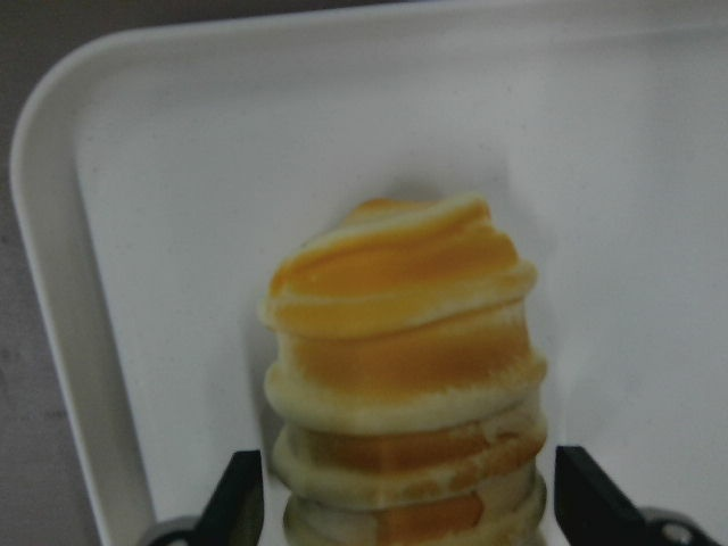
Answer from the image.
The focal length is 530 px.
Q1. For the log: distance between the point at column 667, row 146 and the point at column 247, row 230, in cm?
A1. 11.5

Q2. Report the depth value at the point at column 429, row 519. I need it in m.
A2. 0.114

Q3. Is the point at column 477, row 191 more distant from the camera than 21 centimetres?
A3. No.

